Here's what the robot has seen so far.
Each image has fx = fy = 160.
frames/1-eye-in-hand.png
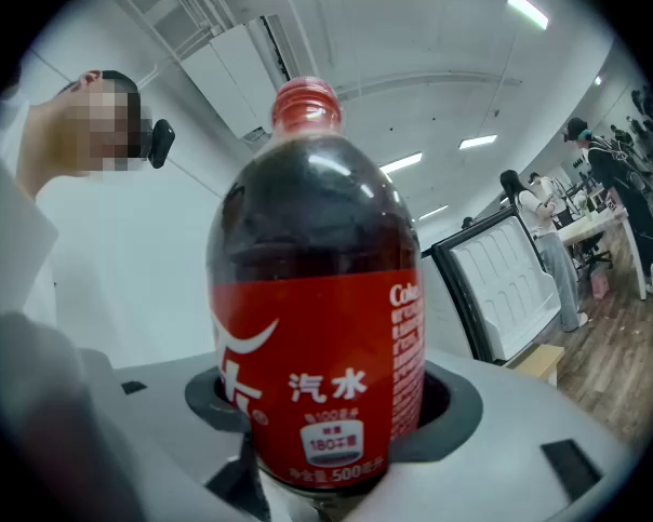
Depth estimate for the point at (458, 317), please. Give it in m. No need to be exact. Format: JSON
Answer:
{"value_m": 0.4}
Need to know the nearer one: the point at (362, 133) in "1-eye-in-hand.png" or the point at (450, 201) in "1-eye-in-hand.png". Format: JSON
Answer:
{"value": "point at (362, 133) in \"1-eye-in-hand.png\""}
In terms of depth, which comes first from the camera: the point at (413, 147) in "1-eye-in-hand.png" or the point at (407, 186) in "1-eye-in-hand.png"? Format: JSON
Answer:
{"value": "point at (413, 147) in \"1-eye-in-hand.png\""}
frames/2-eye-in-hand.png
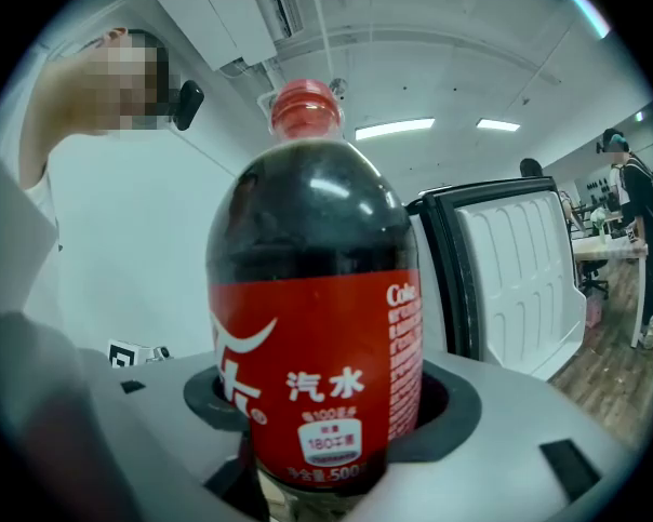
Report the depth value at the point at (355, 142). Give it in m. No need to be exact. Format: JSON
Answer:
{"value_m": 3.0}
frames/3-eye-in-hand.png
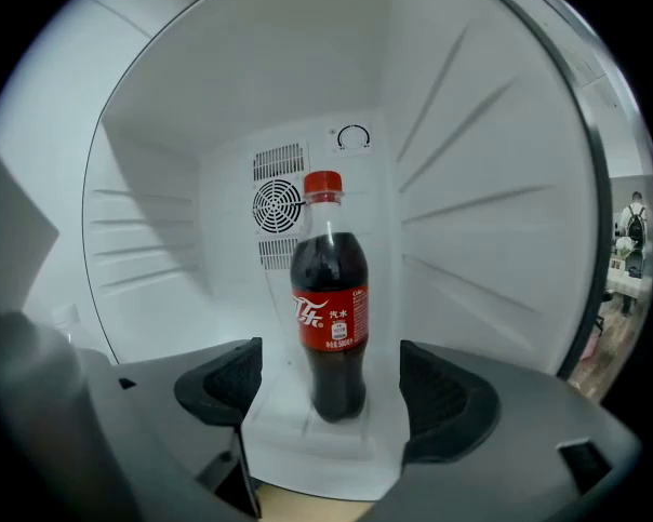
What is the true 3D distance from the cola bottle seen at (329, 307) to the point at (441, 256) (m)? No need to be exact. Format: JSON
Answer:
{"value_m": 0.1}
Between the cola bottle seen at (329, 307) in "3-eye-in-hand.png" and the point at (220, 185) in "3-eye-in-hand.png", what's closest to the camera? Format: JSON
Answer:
{"value": "cola bottle seen at (329, 307) in \"3-eye-in-hand.png\""}
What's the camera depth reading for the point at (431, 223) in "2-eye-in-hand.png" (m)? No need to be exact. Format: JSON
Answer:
{"value_m": 0.2}
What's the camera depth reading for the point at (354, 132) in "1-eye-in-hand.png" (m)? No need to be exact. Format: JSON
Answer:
{"value_m": 2.3}
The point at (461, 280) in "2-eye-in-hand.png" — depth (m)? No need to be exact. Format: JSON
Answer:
{"value_m": 0.2}
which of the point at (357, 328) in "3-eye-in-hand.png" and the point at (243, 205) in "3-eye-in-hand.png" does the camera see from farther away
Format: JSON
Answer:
{"value": "point at (243, 205) in \"3-eye-in-hand.png\""}
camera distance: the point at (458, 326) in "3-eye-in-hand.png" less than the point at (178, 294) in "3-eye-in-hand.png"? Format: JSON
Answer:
{"value": true}
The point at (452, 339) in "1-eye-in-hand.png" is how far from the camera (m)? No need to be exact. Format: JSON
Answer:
{"value_m": 0.5}
